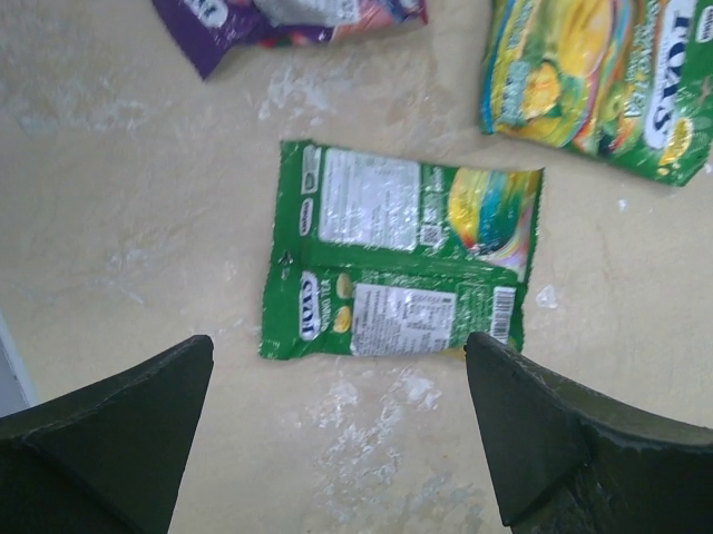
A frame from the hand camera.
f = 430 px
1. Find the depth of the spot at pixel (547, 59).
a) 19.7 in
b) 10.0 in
b)
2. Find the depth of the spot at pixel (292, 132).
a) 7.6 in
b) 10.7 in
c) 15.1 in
b)
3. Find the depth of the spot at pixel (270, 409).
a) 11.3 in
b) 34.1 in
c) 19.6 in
a)
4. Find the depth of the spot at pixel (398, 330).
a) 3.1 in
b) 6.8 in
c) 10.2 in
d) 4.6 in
c)
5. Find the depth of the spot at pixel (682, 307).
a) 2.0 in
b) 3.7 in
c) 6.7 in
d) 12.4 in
d)
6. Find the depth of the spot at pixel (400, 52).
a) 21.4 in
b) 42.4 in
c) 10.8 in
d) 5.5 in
c)
